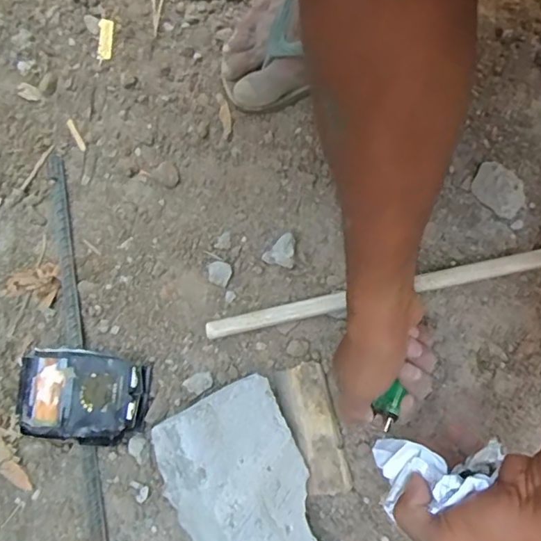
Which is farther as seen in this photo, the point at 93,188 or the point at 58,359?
the point at 93,188

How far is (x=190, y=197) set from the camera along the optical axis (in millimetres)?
570

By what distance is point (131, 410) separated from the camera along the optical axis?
48.7 cm

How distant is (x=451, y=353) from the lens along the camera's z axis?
0.515 m

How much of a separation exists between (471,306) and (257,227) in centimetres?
22.2

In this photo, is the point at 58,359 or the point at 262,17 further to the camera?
the point at 262,17

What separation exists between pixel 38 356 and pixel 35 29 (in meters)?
0.365

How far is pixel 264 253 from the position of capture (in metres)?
0.539

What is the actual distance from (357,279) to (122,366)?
9.16 inches

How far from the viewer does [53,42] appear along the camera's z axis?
0.613m

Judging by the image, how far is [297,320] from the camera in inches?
20.41

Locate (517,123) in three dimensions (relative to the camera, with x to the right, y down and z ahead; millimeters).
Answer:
(260, -155, 582)

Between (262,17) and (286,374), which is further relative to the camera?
(262,17)

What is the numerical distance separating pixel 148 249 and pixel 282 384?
189 millimetres

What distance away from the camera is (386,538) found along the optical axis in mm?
480

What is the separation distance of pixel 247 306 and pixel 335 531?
0.718 feet

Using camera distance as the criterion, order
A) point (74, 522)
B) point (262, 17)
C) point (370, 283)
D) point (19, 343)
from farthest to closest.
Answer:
point (262, 17), point (19, 343), point (74, 522), point (370, 283)

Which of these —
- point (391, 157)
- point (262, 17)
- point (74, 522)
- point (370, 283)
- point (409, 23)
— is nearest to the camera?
point (409, 23)

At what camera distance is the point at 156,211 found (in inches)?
22.25

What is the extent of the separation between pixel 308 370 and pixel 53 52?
1.455 ft

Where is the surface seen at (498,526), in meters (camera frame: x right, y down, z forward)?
(0.138, 0.154, 0.328)

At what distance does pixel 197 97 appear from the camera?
594 mm

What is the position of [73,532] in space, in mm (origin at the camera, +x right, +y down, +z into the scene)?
(-174, 231, 480)
